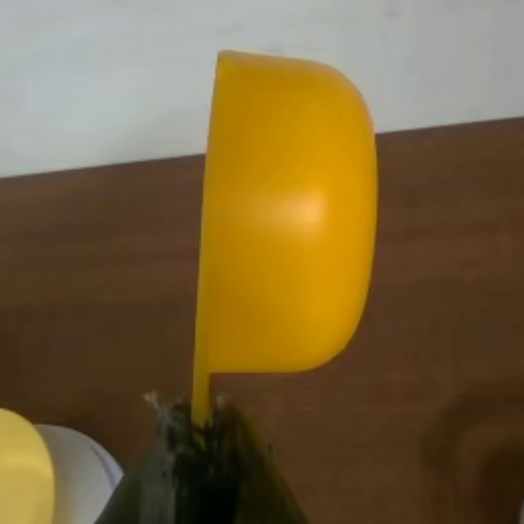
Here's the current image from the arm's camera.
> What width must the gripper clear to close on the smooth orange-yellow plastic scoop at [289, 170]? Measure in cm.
Around 2.8 centimetres
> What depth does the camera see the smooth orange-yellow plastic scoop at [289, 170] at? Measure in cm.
Around 9.9 centimetres
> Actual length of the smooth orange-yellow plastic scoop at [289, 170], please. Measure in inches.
Around 2.1 inches
